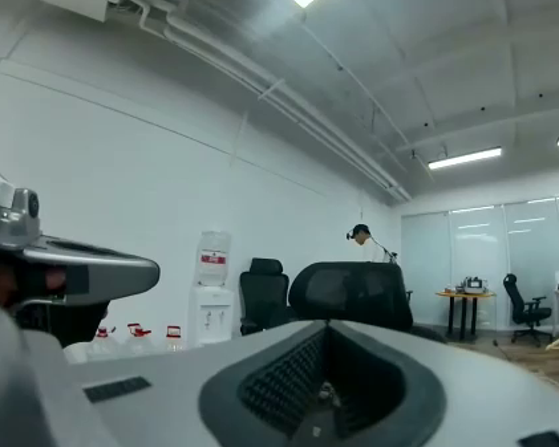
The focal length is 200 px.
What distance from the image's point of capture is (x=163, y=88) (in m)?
1.621

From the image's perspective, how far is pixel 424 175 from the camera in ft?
11.438

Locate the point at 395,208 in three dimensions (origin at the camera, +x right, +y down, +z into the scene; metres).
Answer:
(2.492, -0.332, 3.902)

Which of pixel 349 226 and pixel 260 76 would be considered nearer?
pixel 260 76

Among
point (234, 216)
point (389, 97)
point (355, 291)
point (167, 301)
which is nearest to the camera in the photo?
point (355, 291)

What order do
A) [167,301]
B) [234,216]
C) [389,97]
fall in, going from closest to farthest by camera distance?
1. [167,301]
2. [234,216]
3. [389,97]

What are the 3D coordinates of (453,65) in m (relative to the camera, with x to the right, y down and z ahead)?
(2.039, -2.055, 1.537)

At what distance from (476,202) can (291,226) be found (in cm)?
341.4

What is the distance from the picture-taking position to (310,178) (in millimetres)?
2593

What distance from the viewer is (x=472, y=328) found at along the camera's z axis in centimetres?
204.5

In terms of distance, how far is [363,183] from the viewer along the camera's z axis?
11.180 ft

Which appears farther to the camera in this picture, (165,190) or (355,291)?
(165,190)

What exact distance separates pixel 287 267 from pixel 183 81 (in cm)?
218.8

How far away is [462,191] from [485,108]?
1.603 m

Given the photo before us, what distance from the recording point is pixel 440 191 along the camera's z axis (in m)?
3.161

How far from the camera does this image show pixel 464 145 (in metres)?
2.583

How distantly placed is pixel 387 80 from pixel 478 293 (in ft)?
10.617

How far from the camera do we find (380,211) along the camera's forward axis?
11.953 feet

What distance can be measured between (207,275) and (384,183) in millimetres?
3049

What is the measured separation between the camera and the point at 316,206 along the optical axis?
260.5 cm

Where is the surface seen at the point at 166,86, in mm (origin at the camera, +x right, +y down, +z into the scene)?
(-1103, -1245, 1637)

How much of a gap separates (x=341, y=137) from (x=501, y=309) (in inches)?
147.63

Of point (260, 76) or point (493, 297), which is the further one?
point (493, 297)
